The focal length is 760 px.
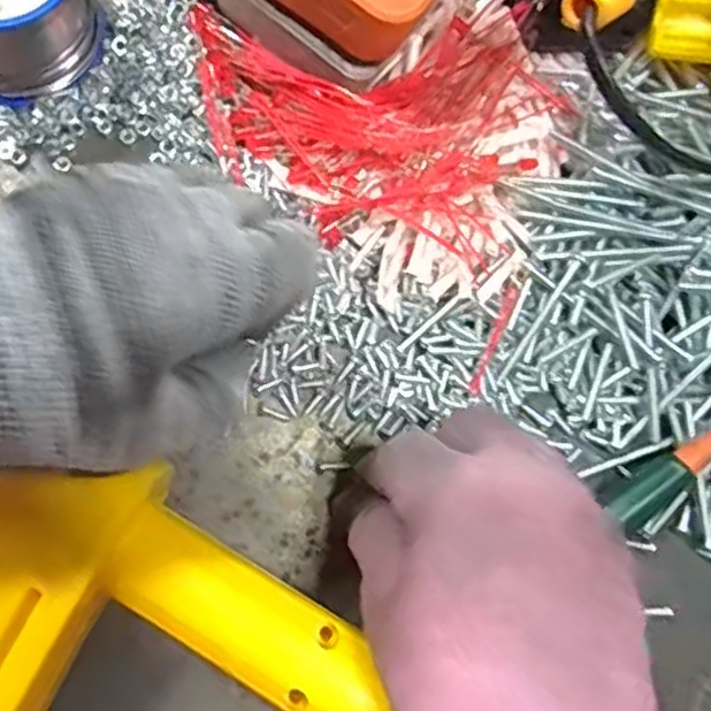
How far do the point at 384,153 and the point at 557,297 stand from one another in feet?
0.29

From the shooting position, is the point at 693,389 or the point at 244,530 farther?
the point at 693,389

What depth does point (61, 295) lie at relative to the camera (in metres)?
0.17

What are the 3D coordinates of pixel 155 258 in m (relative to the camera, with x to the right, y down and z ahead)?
(-0.048, -0.023, 0.176)

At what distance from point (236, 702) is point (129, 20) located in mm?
280

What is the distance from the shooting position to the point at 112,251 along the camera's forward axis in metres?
0.17

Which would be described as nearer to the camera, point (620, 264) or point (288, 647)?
point (288, 647)

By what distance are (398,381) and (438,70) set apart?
4.90 inches

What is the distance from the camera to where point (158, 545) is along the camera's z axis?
23.9 cm

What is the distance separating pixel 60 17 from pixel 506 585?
24.6 centimetres

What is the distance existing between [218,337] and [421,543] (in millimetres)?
80

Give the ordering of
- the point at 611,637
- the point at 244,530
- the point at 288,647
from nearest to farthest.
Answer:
the point at 611,637 < the point at 288,647 < the point at 244,530

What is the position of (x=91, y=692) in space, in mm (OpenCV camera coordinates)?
(-97, 123, 274)

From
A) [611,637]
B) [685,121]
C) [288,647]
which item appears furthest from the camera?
[685,121]

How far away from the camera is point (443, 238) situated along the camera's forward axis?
12.23 inches

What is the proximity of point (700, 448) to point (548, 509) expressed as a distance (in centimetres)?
12.9

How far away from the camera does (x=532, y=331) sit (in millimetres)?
315

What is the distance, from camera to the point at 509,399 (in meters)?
0.32

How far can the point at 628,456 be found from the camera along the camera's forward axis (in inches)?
12.81

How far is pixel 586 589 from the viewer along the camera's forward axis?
0.21 meters

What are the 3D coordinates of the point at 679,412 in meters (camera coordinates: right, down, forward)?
(0.124, 0.021, 0.325)

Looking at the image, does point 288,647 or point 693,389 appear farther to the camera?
point 693,389

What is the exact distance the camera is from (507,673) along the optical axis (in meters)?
0.20
